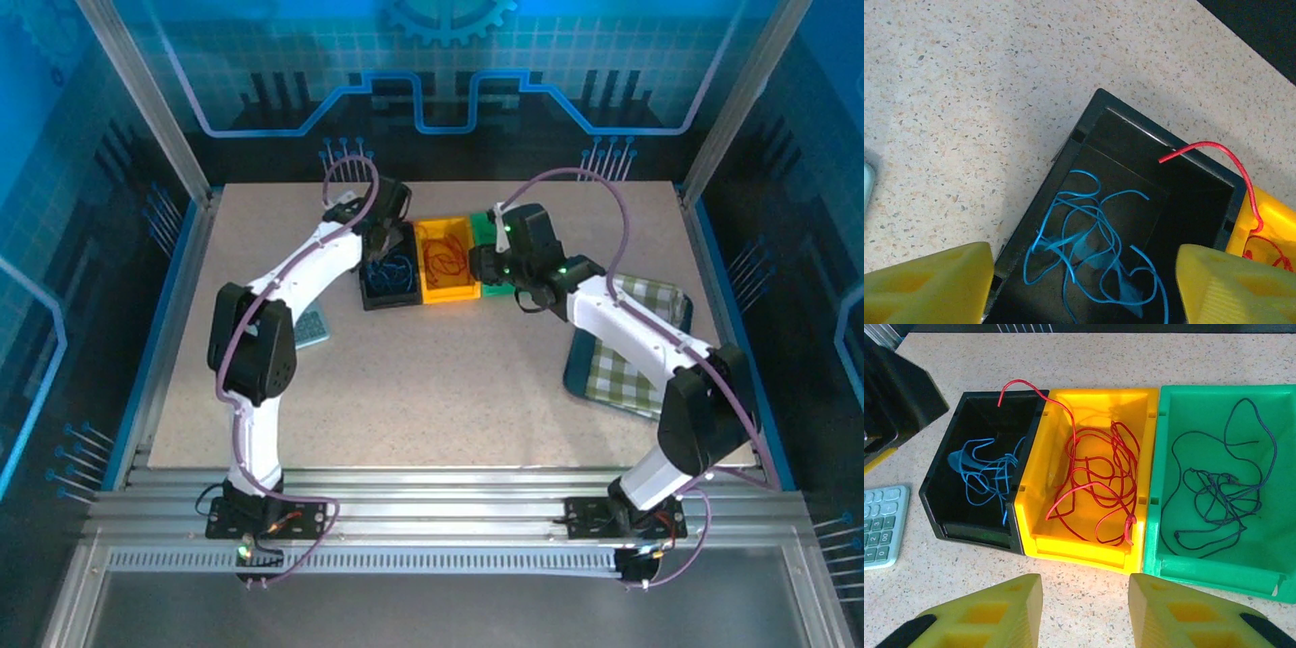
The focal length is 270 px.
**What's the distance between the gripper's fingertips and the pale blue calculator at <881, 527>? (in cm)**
38.3 cm.

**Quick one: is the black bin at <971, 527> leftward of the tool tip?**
Yes.

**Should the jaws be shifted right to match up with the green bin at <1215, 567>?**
Yes.

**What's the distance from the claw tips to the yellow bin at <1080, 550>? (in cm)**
16.4 cm.

